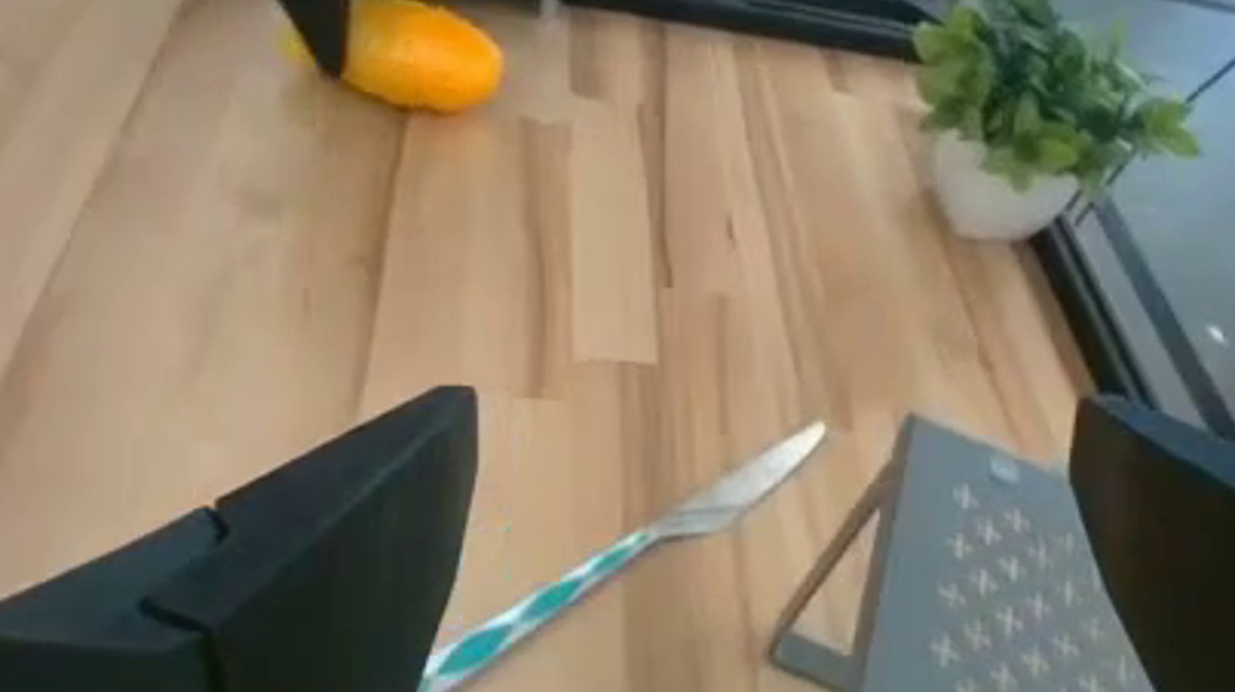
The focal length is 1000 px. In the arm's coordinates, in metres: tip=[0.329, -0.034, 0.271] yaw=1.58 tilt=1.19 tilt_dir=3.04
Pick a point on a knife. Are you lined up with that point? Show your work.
Knife: pixel (703, 515)
Spot straight below the gripper: below the image
Offset right in the image ≈ 0.064 m
Offset up in the image ≈ 0.169 m
Image right, in the arm's axes = (cos(yaw), sin(yaw)) = (cos(1.58), sin(1.58)) = (-0.009, 1.000)
Image up, in the arm's axes = (-sin(yaw), cos(yaw)) = (-1.000, -0.009)
Move = offset right × image right + offset up × image up = 0.064 × (-0.009, 1.000) + 0.169 × (-1.000, -0.009) = (-0.170, 0.062) m
Target = tip + move = (0.329, -0.034) + (-0.170, 0.062) = (0.159, 0.028) m
Length of the move = √((-0.170)² + 0.062²) = 0.181 m
Lined up (within 0.02 m)? 0.181 ≥ 0.02, so no
